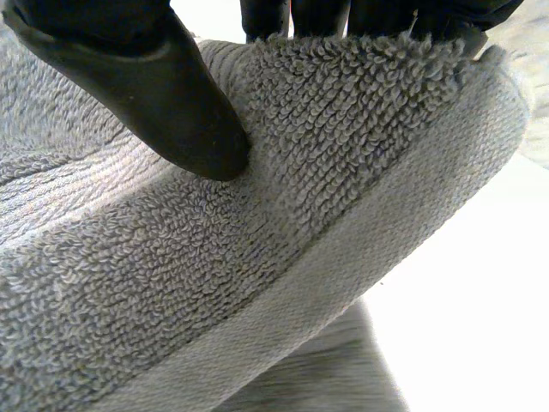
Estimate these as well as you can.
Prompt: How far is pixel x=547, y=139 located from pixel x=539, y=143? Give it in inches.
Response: around 0.4in

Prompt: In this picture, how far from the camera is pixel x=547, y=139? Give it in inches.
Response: around 19.5in

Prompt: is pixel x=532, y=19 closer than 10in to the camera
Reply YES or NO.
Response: NO

